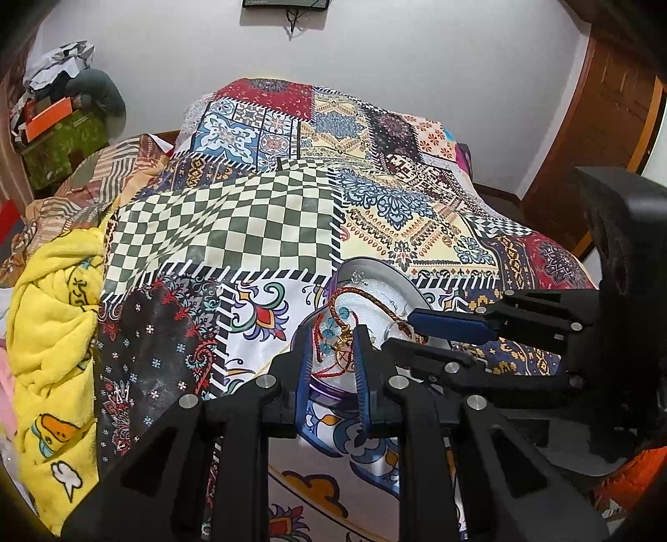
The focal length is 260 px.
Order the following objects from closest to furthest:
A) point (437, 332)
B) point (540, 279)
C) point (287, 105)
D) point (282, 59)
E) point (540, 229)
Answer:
1. point (437, 332)
2. point (540, 279)
3. point (287, 105)
4. point (282, 59)
5. point (540, 229)

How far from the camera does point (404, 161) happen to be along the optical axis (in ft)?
1.80

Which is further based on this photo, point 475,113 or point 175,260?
point 475,113

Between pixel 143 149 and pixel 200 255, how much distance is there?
31.02 inches

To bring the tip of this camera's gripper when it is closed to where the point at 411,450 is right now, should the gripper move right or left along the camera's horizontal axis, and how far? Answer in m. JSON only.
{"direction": "right", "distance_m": 0.020}

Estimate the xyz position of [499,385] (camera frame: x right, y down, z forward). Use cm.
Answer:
(7.0, 4.9, 8.4)

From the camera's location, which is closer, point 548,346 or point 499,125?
point 548,346

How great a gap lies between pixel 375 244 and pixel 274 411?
17.6 cm

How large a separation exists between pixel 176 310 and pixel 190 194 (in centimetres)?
14.6

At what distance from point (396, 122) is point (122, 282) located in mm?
715

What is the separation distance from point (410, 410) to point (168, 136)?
0.92m

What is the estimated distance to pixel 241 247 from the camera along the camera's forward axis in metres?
0.19

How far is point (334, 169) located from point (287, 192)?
0.09 meters

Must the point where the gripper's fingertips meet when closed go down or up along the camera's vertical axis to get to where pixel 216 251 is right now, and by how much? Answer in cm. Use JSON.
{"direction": "up", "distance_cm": 4.8}

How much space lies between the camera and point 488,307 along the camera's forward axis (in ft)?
0.44

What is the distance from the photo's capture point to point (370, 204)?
0.796 ft

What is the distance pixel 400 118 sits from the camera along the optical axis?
651 mm

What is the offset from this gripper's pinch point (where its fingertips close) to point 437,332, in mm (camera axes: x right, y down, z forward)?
(64, 5, 16)

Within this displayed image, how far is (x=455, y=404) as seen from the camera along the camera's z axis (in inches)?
2.69

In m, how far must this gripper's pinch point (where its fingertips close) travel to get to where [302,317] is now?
0.05

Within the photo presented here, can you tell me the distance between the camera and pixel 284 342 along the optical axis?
16.3 centimetres

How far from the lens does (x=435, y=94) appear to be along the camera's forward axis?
1171 millimetres

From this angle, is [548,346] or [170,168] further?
[170,168]

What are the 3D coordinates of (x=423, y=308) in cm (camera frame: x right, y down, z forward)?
(5.8, 2.6, 16.0)

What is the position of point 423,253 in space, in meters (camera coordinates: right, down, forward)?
(0.082, -0.014, 0.225)

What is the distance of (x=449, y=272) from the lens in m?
0.22

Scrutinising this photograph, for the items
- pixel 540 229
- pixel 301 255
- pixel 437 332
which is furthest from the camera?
pixel 540 229
